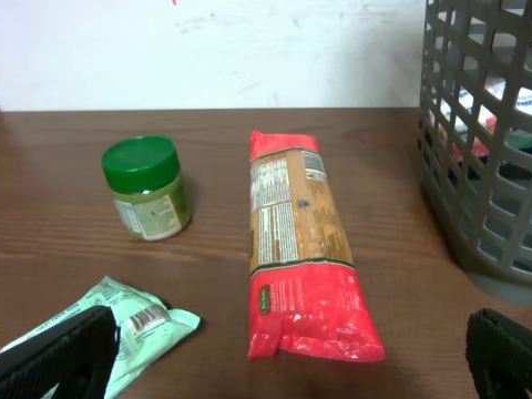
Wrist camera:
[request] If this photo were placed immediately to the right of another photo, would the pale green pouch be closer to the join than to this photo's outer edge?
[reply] yes
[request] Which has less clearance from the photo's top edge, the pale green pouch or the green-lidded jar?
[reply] the green-lidded jar
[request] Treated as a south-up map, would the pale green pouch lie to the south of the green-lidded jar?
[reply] no
